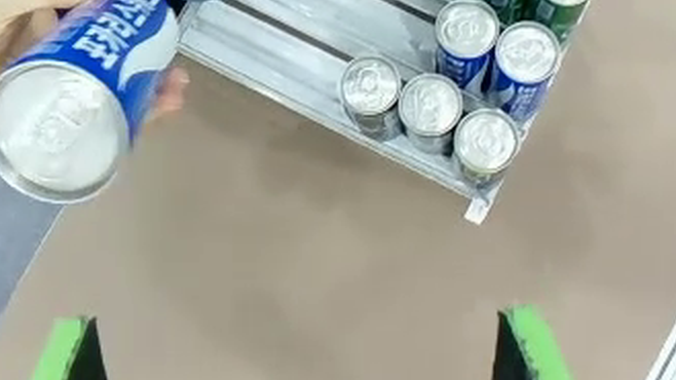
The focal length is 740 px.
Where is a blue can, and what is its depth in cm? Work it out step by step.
Pixel: (529, 50)
Edges: (496, 59), (549, 81)
Apparent size = √((549 - 496)² + (81 - 59)²) = 57 px
True size ≈ 4.7 cm
Distance from the camera = focal length · true size / apparent size = 740 · 4.7 / 57 = 61.0 cm
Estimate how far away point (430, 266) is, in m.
0.68
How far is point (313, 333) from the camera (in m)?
0.68
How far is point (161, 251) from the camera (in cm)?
72.5
